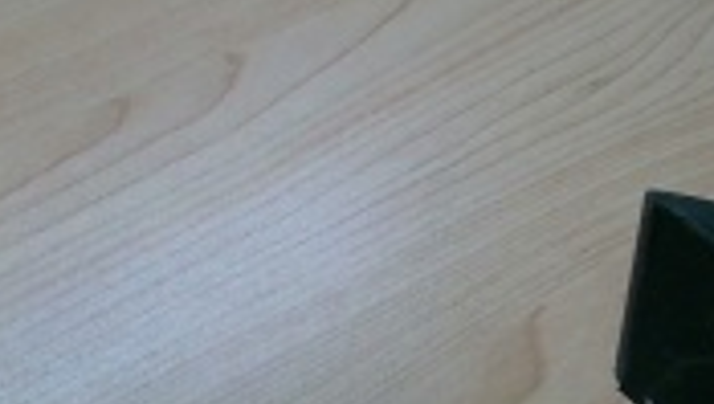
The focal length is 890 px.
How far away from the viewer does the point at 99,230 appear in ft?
0.624

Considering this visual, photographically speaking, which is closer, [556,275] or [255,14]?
[556,275]

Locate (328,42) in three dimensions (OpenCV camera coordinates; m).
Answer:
(-0.008, -0.043, 0.240)

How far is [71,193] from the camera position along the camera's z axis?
19.4cm

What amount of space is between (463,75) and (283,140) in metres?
0.056

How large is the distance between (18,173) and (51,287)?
0.031 m

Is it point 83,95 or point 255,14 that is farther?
point 255,14

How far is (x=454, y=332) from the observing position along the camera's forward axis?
0.199 m

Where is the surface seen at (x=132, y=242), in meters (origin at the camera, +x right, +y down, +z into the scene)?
(-0.050, 0.009, 0.191)

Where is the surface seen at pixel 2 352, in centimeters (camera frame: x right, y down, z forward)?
(-7.1, 3.1, 16.9)

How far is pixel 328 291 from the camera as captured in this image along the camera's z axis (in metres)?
0.197

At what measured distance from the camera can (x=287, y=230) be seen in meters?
0.203

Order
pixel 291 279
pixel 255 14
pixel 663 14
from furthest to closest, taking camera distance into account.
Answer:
pixel 663 14 > pixel 255 14 > pixel 291 279

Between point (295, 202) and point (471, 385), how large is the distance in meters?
0.056

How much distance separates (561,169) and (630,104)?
35 mm

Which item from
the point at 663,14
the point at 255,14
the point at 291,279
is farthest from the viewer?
the point at 663,14

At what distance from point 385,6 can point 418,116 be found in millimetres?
40

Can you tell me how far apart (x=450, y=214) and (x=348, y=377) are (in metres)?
0.051

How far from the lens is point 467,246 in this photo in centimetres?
21.4

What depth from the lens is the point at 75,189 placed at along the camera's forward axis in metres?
0.194

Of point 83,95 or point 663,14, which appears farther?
point 663,14

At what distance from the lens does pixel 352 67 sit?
0.237 meters

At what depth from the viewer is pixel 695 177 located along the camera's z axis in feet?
0.800
